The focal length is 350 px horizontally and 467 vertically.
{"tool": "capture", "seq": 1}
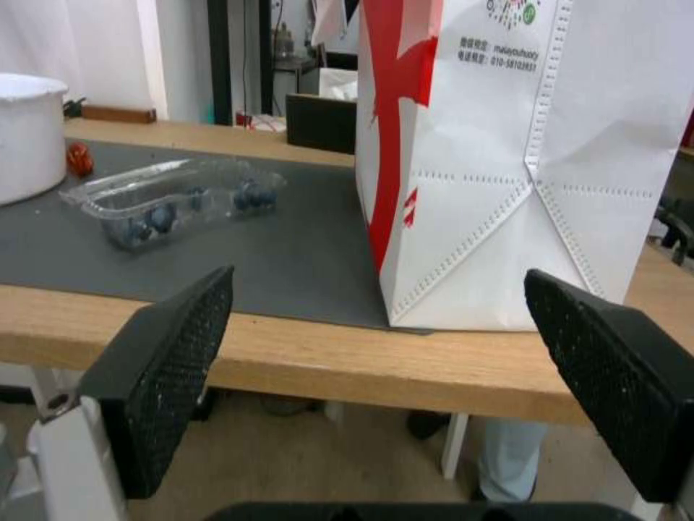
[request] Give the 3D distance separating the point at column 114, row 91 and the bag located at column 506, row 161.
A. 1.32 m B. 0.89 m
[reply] B
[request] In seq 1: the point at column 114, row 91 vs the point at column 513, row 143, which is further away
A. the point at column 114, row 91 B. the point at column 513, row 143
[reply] A
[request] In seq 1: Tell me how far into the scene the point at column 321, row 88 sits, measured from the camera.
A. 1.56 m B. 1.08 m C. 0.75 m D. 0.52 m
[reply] C
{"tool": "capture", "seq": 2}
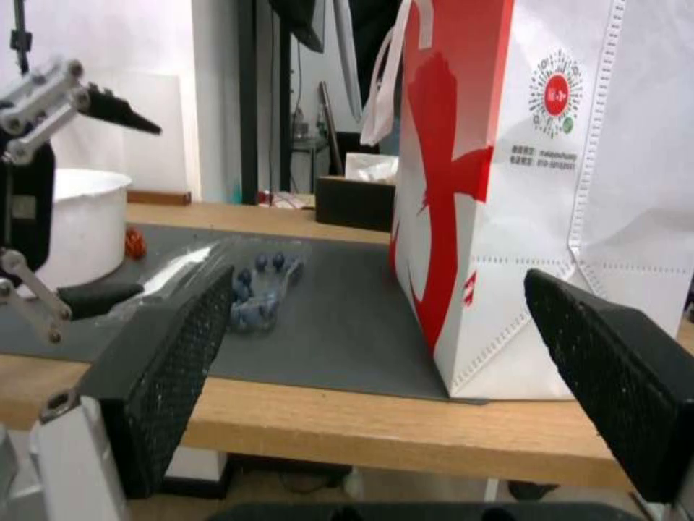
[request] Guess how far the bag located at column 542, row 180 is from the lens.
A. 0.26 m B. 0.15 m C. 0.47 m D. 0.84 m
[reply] A
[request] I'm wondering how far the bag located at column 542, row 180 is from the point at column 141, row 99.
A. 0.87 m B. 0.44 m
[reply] A
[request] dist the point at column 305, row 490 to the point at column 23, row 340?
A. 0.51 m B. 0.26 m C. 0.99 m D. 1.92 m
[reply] C
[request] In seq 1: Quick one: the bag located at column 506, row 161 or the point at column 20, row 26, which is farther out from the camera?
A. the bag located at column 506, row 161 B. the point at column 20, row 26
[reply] B
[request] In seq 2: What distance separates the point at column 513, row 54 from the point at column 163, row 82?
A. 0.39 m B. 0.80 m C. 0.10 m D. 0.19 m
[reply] B
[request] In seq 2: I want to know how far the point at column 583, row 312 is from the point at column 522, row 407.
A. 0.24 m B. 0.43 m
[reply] A
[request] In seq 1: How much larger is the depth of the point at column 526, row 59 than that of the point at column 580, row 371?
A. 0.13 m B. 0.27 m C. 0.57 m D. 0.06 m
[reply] A
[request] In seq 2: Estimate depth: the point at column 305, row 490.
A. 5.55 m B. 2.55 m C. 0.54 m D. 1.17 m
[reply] D
